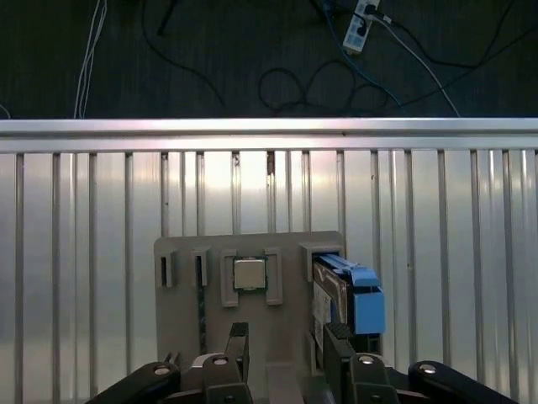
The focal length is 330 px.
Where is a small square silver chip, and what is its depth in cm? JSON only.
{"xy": [250, 275], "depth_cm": 35.2}
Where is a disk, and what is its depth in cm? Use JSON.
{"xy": [346, 294], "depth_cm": 22.1}
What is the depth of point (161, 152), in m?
0.378
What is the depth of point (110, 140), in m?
0.372
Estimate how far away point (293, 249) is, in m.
0.367
